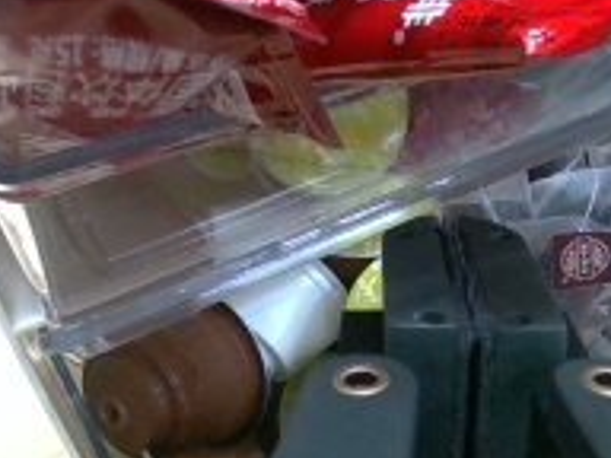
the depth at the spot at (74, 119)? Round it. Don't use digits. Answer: three inches
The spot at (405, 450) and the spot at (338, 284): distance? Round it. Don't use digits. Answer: five inches
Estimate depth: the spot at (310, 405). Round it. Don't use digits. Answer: three inches
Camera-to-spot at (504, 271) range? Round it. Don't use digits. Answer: four inches
